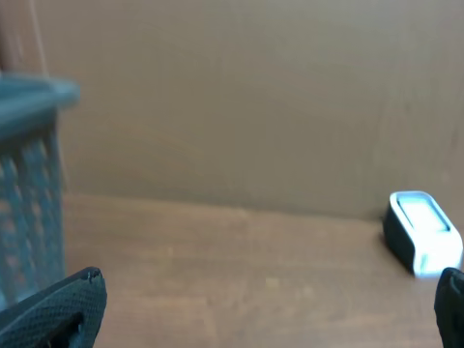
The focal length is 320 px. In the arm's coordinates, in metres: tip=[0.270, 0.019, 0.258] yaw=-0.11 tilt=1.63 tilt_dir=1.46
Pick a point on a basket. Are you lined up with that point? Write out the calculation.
Basket: pixel (9, 184)
Spot straight below the gripper: below the image
Error right in the image ~ -0.180 m
Error up in the image ~ 0.127 m
Image right, in the arm's axes = (cos(yaw), sin(yaw)) = (cos(-0.11), sin(-0.11)) = (0.994, -0.110)
Image up, in the arm's axes = (-sin(yaw), cos(yaw)) = (0.110, 0.994)
Move = error right * image right + error up * image up = -0.180 * (0.994, -0.110) + 0.127 * (0.110, 0.994) = (-0.165, 0.146) m
Goal = tip + move = (0.270, 0.019) + (-0.165, 0.146) = (0.105, 0.165) m
Distance to move = sqrt((-0.165)**2 + 0.146**2) = 0.220 m
Lined up (within 0.02 m)? 0.220 >= 0.02, so no
